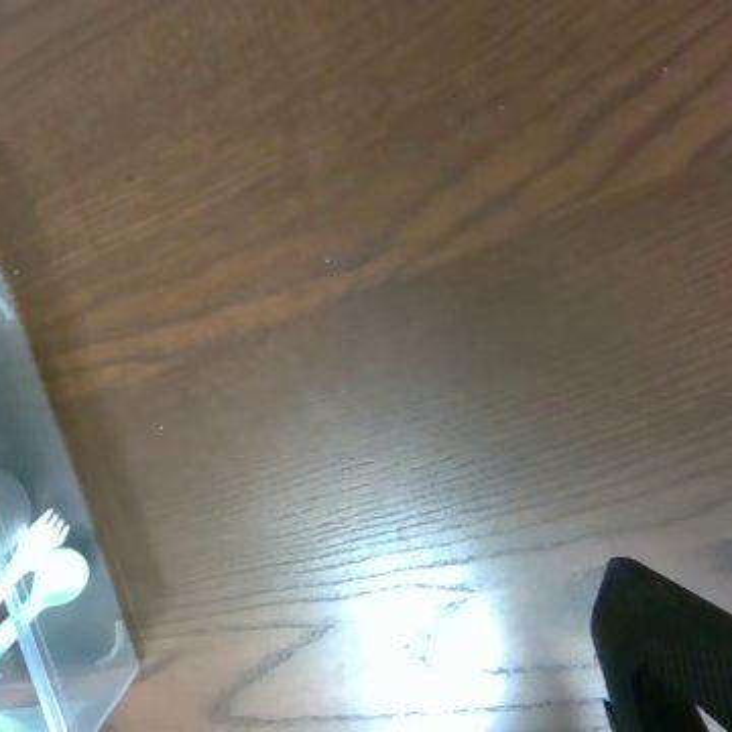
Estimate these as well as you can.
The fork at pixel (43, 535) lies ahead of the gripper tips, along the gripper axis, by 23.7 cm.
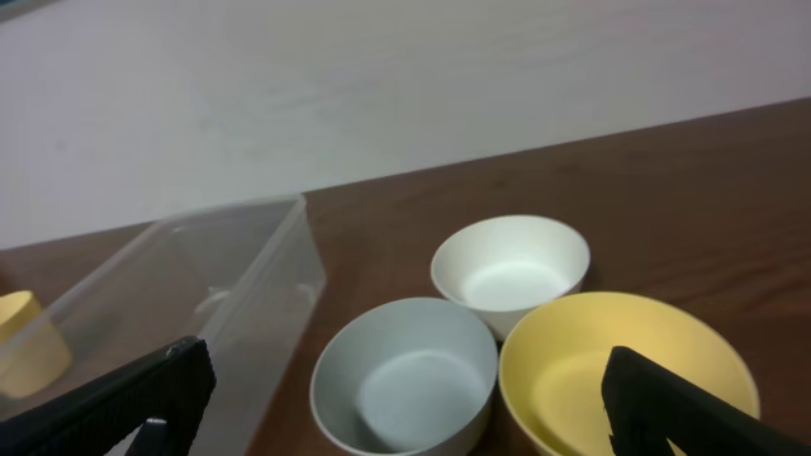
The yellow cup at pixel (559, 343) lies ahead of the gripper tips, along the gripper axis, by 14.6 cm.
